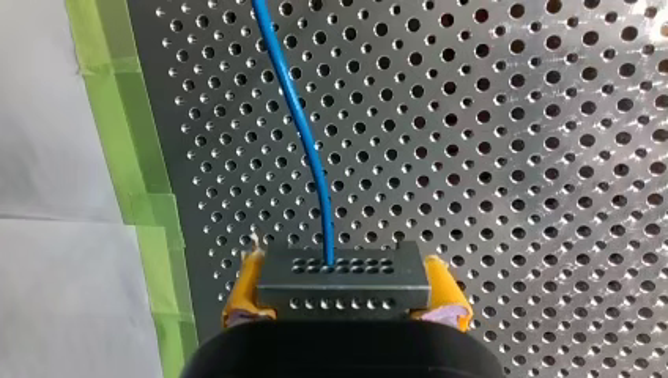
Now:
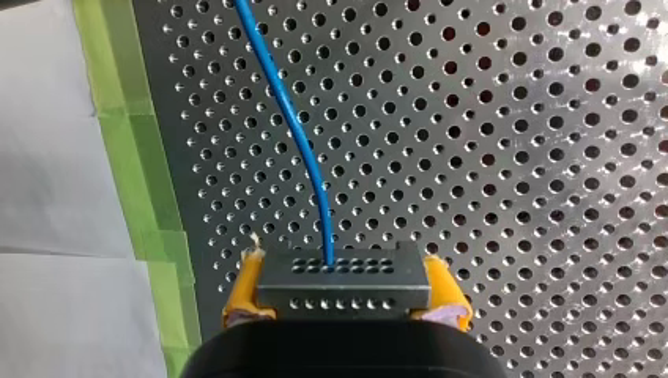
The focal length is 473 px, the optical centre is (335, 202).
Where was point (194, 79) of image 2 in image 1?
[182, 34]
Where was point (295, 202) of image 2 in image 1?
[287, 163]
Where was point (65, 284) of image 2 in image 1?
[51, 250]
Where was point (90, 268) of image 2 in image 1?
[77, 233]
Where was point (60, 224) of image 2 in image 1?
[45, 188]
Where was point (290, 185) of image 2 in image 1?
[282, 145]
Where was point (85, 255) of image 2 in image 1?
[72, 220]
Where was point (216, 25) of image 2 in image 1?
out of view
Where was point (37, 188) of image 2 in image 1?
[20, 151]
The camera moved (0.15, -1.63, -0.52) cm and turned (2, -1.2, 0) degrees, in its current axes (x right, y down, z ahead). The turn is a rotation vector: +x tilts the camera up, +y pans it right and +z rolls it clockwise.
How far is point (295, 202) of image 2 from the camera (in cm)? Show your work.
Match in image 1: (287, 163)
Lens distortion: small
Without the rotation = (287, 163) rotated by (-2, 1.2, 0) degrees = (297, 180)
Disparity in y = 180 − 202 = -22 px
Pixels from centre = 180 − 202 = -22 px
Depth = (focal length × move down − pixels from centre × move ahead) / disparity = (473 × (-1.63) − (-22) × (-0.52)) / (-22) = (-770.99 − 11.44) / (-22) = -782.43 / (-22) = 35.6 cm
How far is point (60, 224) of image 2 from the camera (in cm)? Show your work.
Match in image 1: (45, 188)
Lens distortion: small
Without the rotation = (45, 188) rotated by (-2, 1.2, 0) degrees = (59, 205)
Disparity in y = 205 − 224 = -19 px
Pixels from centre = 205 − 202 = 3 px
Depth = (focal length × move down − pixels from centre × move ahead) / disparity = (473 × (-1.63) − 3 × (-0.52)) / (-19) = (-770.99 − (-1.56)) / (-19) = -769.43 / (-19) = 40.5 cm
